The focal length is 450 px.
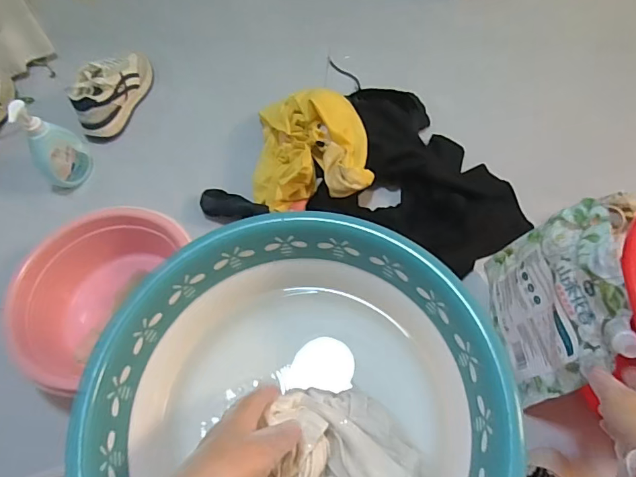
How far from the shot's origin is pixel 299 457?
42.1 centimetres

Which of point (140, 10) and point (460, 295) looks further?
point (140, 10)

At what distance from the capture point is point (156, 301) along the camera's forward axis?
0.449 meters

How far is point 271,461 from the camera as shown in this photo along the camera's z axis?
0.357 metres

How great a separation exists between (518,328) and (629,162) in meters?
0.507

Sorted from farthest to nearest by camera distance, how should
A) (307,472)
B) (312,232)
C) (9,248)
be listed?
(9,248) > (312,232) > (307,472)

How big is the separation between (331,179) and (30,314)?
56.0 centimetres

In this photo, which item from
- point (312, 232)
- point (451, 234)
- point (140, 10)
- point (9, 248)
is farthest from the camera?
point (140, 10)

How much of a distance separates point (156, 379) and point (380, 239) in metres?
0.286

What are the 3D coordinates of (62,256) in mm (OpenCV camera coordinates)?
(-447, 31, 790)

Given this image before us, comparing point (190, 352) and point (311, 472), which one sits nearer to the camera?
point (311, 472)

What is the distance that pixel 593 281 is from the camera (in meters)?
0.556

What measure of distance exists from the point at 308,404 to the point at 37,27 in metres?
1.251

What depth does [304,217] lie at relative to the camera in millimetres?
473

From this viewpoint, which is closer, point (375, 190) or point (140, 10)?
point (375, 190)

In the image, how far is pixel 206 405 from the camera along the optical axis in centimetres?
50.9

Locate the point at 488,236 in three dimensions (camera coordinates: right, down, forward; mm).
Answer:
(315, -4, 836)

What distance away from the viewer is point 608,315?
538 mm

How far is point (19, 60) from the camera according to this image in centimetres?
116.6

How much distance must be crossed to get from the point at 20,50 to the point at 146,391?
43.33 inches

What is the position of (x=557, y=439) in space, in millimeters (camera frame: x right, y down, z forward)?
(373, 315, 707)

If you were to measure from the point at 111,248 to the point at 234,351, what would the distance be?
1.440 ft

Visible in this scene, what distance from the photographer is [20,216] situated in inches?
42.84
